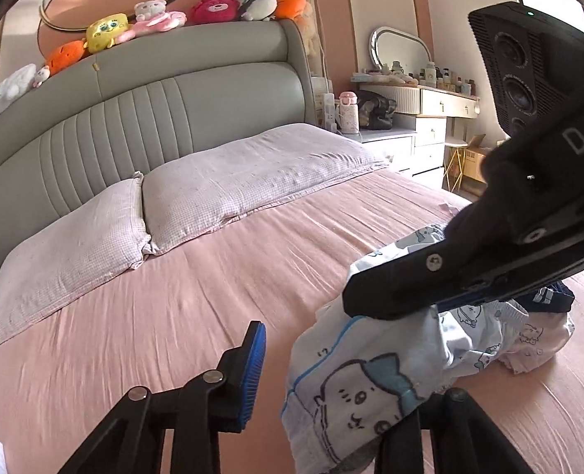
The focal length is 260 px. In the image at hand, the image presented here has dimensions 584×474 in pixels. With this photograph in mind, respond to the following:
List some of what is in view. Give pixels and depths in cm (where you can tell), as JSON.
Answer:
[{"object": "dark garment", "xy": [553, 299]}, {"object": "padded headboard", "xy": [143, 102], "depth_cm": 60.9}, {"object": "white cartoon-print pyjama trousers", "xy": [363, 380]}, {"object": "pink bed sheet", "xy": [155, 309], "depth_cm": 33.4}]

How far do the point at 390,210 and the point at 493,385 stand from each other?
1.277 feet

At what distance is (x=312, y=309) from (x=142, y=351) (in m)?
0.23

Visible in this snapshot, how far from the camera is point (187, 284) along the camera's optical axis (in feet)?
1.25

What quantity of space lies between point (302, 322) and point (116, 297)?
0.33 metres

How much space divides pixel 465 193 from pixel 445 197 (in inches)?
50.15

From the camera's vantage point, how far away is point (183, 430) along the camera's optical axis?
4.8cm

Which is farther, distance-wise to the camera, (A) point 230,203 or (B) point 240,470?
(A) point 230,203

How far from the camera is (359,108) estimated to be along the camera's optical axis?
3.288 feet

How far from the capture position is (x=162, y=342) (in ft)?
0.93

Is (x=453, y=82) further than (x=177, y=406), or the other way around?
(x=453, y=82)

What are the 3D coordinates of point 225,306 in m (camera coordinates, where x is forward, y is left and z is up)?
(0.333, 0.091, -0.094)

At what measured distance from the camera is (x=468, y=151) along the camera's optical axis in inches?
52.59

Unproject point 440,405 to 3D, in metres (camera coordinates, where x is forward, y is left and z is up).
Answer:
(0.058, -0.048, -0.052)

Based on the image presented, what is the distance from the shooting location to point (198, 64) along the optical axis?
0.68 meters

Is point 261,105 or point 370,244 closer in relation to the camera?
point 370,244

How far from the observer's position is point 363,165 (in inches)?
26.24

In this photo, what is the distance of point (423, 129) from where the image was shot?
1.08 m
